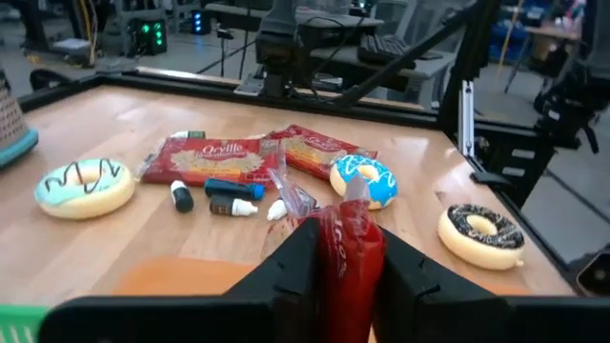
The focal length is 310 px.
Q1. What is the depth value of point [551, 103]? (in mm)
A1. about 633 mm

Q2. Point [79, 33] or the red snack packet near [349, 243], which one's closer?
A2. the red snack packet near [349, 243]

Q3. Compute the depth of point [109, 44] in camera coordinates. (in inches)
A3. about 162.6 in

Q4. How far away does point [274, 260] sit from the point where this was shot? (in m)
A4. about 0.073 m

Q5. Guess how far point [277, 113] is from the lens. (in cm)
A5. about 61.0 cm

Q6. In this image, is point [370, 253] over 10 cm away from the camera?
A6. no

